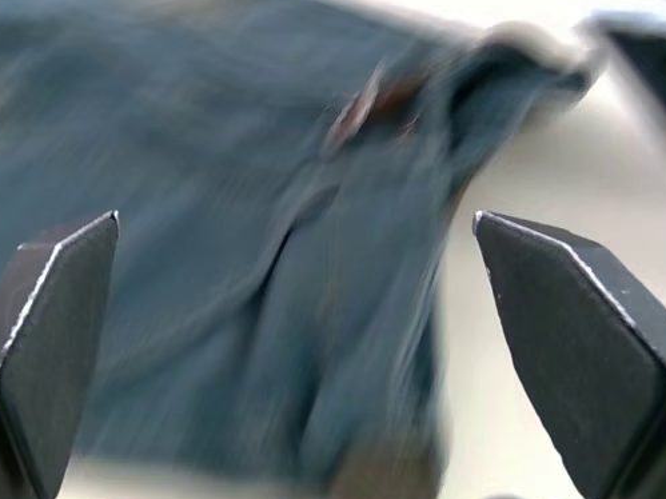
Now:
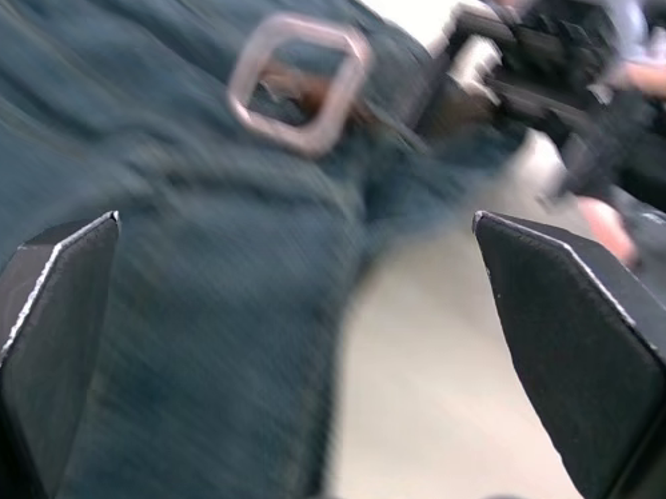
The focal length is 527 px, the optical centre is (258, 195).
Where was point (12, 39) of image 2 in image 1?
[207, 122]
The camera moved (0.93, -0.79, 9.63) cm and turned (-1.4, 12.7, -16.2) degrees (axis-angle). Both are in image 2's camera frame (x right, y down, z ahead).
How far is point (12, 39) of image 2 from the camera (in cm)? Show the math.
Match in image 1: (207, 122)
Lens distortion: small
Without the rotation = (207, 122) rotated by (1.4, -12.7, 16.2) degrees = (112, 77)
Disparity in x = 112 − 12 = 100 px
Pixels from centre = 112 − 258 = -146 px
Depth = (focal length × move right − pixels from centre × move ahead) / disparity = (527 × 0.93 − (-146) × 9.63) / 100 = (490.11 − (-1405.98)) / 100 = 1896.09 / 100 = 19.0 cm
